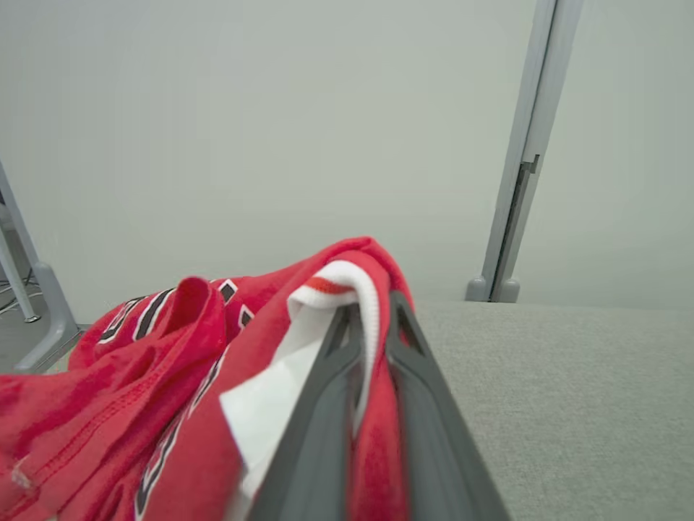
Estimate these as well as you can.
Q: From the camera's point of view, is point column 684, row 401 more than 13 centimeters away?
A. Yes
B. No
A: A. Yes
